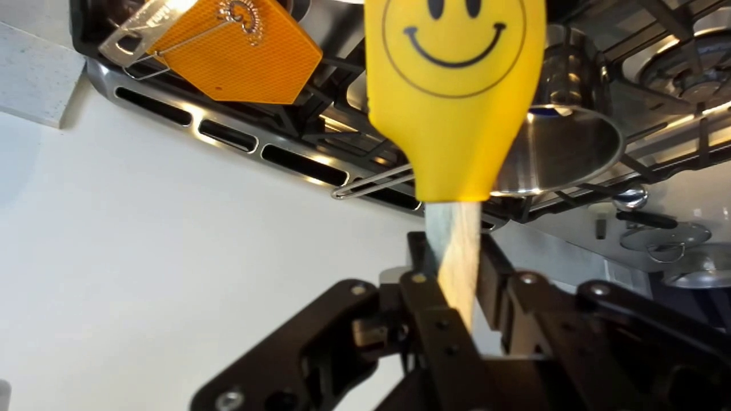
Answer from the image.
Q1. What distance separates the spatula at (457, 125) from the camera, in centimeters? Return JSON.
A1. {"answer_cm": 13.7}

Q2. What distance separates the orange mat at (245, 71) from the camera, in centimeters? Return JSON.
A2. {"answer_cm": 45.8}

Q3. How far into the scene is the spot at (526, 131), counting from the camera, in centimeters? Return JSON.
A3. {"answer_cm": 46.4}

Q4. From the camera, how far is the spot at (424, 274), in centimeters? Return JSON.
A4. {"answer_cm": 12.8}

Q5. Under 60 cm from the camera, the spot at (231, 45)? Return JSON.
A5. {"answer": true}

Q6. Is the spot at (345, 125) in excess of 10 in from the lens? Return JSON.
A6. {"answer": true}

